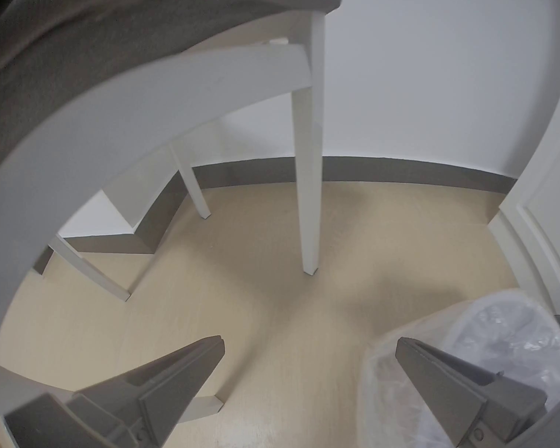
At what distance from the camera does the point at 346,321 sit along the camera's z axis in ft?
1.069

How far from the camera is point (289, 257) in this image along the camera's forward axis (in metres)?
0.451

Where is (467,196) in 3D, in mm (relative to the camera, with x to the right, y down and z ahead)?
(703, -129, 519)

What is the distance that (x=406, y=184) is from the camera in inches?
23.28

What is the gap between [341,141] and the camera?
539mm

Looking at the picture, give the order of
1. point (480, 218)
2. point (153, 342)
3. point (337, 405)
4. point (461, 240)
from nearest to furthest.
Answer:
point (337, 405) → point (153, 342) → point (461, 240) → point (480, 218)

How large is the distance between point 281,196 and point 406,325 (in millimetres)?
495

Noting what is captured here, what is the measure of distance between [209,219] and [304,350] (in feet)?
1.486

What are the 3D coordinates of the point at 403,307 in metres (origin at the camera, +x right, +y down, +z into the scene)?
(0.257, 0.172, 0.322)

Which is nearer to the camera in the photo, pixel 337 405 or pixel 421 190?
pixel 337 405

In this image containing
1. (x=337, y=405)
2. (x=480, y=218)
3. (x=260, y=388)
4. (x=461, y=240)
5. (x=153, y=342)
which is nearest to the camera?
(x=337, y=405)

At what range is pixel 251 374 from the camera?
284 mm

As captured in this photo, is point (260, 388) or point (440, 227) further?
point (440, 227)

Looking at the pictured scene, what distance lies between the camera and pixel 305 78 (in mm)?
147

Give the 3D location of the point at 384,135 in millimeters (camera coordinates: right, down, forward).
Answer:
(303, -274, 499)

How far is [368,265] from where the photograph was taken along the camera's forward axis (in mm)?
404

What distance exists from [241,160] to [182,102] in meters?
0.561

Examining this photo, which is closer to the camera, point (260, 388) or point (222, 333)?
point (260, 388)

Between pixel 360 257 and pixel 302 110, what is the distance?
35.5 centimetres

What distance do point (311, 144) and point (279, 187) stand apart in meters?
0.442

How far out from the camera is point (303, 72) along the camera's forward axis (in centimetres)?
14.1

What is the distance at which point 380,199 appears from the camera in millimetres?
554

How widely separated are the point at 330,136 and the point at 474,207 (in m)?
0.586
